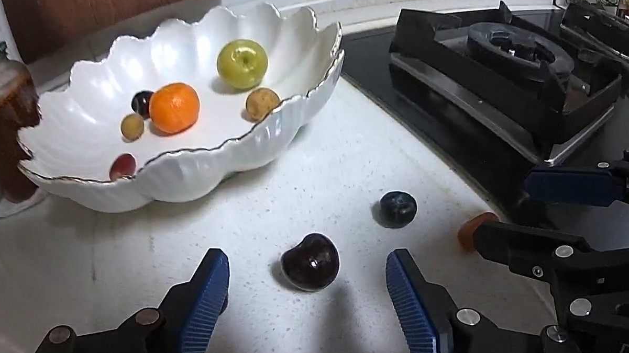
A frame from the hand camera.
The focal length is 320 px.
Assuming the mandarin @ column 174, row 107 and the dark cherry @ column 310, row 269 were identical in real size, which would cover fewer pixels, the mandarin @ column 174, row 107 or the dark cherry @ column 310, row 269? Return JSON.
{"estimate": "the mandarin"}
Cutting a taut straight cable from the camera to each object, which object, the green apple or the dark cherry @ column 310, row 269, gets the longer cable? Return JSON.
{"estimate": "the green apple"}
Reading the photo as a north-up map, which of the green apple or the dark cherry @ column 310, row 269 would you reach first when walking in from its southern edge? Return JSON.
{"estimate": "the dark cherry"}
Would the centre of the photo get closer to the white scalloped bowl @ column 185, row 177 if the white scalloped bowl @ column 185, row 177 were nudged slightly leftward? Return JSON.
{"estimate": "no"}
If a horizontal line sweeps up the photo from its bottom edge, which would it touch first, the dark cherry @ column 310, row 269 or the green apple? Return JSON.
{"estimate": "the dark cherry"}
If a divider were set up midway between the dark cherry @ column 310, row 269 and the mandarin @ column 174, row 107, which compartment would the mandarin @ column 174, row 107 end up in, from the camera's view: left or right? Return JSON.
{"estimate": "left"}
